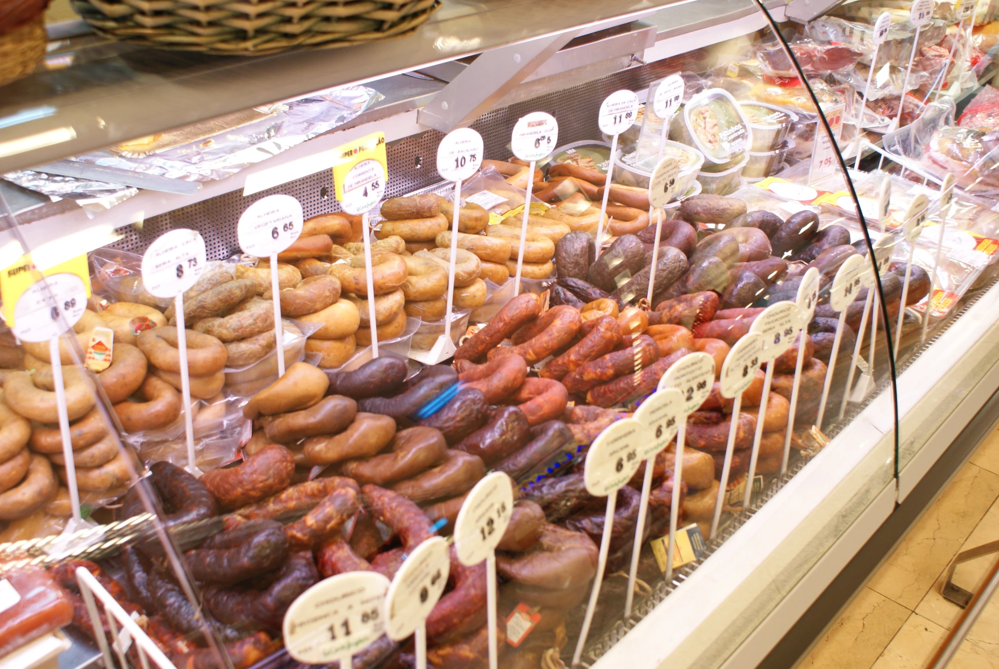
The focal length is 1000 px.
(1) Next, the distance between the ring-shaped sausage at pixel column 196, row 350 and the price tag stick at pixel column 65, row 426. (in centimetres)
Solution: Looks like 20.3 centimetres.
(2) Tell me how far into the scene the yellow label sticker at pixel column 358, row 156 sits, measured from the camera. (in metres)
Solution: Its depth is about 1.108 metres.
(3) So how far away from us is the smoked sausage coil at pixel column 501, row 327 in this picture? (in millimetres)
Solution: Maybe 1202 millimetres.
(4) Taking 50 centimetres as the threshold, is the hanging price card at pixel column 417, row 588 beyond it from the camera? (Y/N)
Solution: Y
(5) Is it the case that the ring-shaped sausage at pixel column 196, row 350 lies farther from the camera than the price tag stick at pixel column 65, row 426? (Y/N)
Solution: Y
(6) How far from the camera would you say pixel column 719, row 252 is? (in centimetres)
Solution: The camera is 137.2 centimetres from pixel column 719, row 252.
